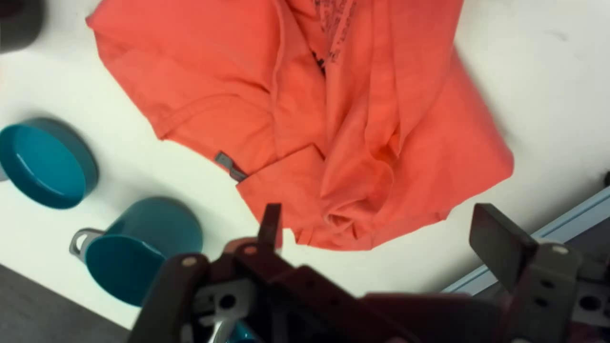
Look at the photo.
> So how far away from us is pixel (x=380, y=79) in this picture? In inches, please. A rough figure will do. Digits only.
12
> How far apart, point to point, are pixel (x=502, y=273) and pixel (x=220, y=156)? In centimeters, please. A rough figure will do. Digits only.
31
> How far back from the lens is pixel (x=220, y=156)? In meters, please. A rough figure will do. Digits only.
0.39
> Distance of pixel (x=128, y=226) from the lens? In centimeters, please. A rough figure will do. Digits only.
39
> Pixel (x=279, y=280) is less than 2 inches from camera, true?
no
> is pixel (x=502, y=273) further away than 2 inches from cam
yes
